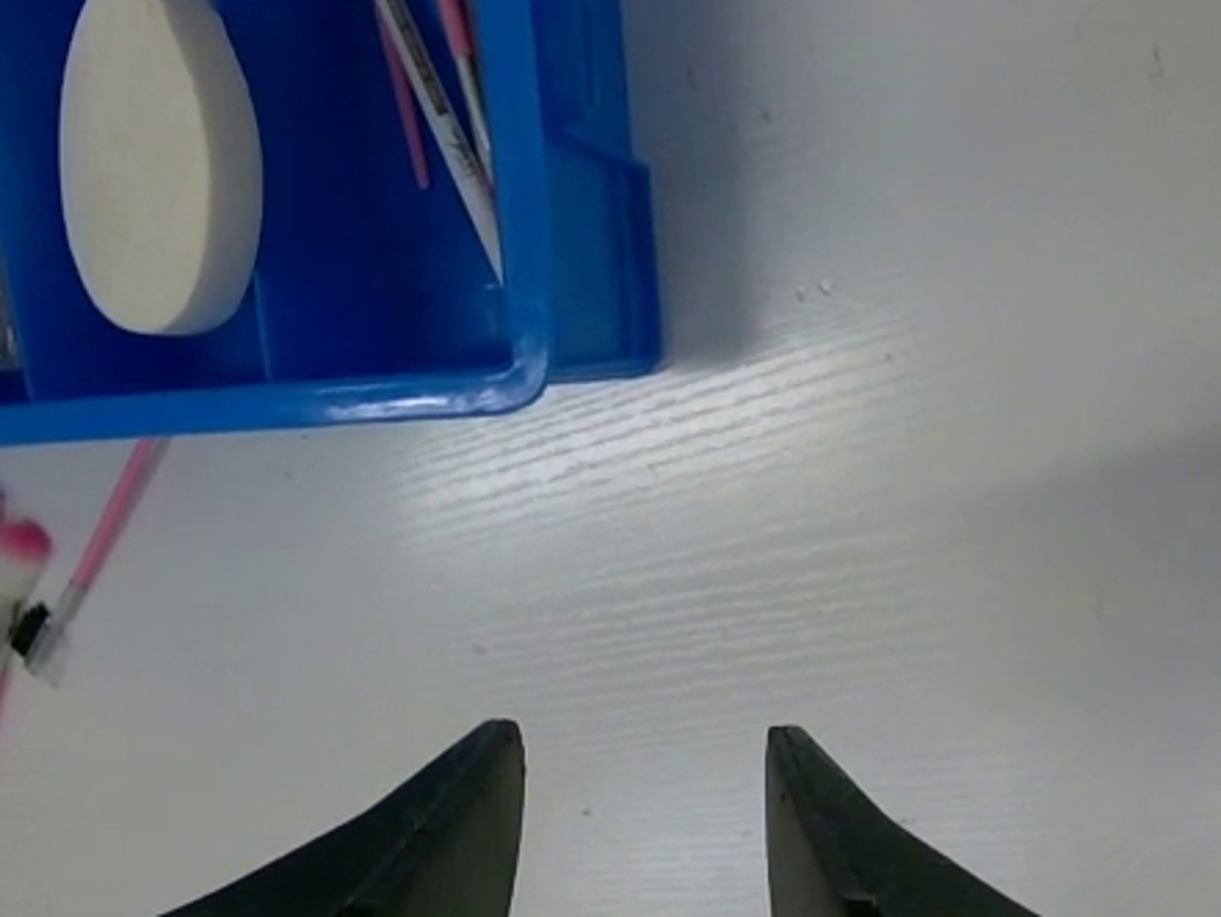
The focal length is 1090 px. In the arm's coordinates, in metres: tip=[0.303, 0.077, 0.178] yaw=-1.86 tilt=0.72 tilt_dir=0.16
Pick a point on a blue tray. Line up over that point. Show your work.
Blue tray: pixel (377, 313)
Going straight down, the gripper lands at: (874, 549)
Gap right in the image ≈ -0.140 m
Gap up in the image ≈ 0.063 m
Image right, in the arm's axes = (cos(yaw), sin(yaw)) = (cos(-1.86), sin(-1.86)) = (-0.285, -0.958)
Image up, in the arm's axes = (-sin(yaw), cos(yaw)) = (0.958, -0.285)
Move = gap right × image right + gap up × image up = -0.140 × (-0.285, -0.958) + 0.063 × (0.958, -0.285) = (0.100, 0.116) m
Goal = tip + move = (0.303, 0.077) + (0.100, 0.116) = (0.403, 0.193) m
Length of the move = √(0.100² + 0.116²) = 0.153 m
Lined up already (within 0.02 m)? 0.153 ≥ 0.02, so no
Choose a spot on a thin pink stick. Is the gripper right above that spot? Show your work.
Thin pink stick: pixel (396, 70)
Going straight down, the gripper lands at: (874, 549)
Gap right in the image ≈ -0.133 m
Gap up in the image ≈ 0.127 m
Image right, in the arm's axes = (cos(yaw), sin(yaw)) = (cos(-1.86), sin(-1.86)) = (-0.285, -0.958)
Image up, in the arm's axes = (-sin(yaw), cos(yaw)) = (0.958, -0.285)
Move = gap right × image right + gap up × image up = -0.133 × (-0.285, -0.958) + 0.127 × (0.958, -0.285) = (0.160, 0.091) m
Goal = tip + move = (0.303, 0.077) + (0.160, 0.091) = (0.463, 0.168) m
Length of the move = √(0.160² + 0.091²) = 0.184 m
Lined up (within 0.02 m)? 0.184 ≥ 0.02, so no
